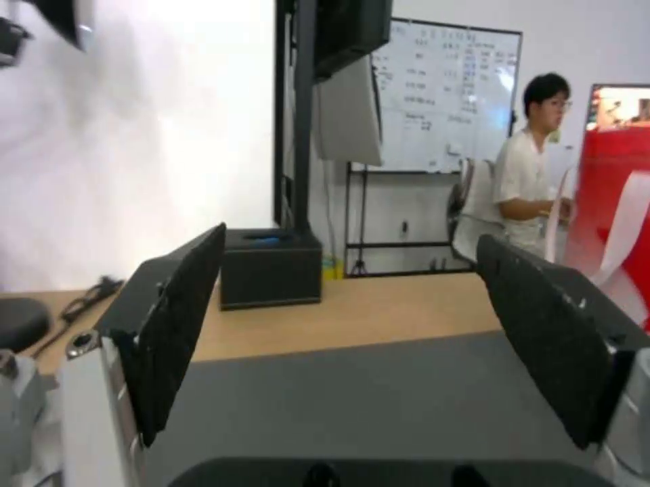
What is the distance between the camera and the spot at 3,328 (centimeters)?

The spot at 3,328 sits about 48.0 centimeters away.

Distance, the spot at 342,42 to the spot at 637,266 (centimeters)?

66.4 centimeters

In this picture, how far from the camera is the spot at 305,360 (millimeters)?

Roughly 491 millimeters from the viewpoint.

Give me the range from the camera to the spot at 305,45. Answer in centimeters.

The spot at 305,45 sits about 81.1 centimeters away.

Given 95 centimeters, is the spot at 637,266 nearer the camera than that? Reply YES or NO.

YES

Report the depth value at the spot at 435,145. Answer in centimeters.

About 316.9 centimeters.

